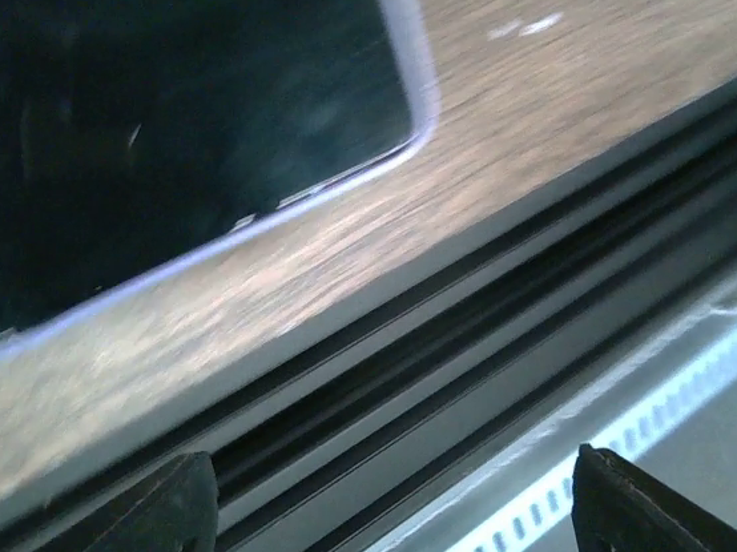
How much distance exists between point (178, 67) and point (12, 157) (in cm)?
4.3

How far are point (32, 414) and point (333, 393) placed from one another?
0.086m

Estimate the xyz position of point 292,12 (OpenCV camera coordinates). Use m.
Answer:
(-0.020, -0.068, 0.136)

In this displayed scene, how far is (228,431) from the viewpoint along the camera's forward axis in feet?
0.545

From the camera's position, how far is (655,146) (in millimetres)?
209

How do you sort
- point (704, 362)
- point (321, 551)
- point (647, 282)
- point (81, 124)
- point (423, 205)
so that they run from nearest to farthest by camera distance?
point (81, 124)
point (423, 205)
point (321, 551)
point (647, 282)
point (704, 362)

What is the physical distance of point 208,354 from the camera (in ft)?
0.509

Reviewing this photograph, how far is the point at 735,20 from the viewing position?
0.207 metres

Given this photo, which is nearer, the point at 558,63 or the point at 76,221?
the point at 76,221

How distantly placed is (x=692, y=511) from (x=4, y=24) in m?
0.152

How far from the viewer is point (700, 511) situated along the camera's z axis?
64 mm

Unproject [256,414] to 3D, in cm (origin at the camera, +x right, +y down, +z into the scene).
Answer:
(-3.6, 4.5, 16.9)

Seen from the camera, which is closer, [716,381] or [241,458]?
[241,458]

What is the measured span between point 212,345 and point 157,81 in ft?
0.237

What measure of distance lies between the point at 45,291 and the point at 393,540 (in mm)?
160

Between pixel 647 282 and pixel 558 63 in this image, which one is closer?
pixel 558 63

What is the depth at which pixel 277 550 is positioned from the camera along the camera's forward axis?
0.187 metres

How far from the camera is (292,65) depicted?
14.0 centimetres

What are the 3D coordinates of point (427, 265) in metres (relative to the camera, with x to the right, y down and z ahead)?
(0.020, -0.004, 0.179)

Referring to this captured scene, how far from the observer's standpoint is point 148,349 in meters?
0.147

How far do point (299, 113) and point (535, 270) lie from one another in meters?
0.111

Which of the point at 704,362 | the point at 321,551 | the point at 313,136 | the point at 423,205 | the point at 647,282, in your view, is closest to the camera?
the point at 313,136

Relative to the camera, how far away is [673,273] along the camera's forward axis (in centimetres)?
23.8
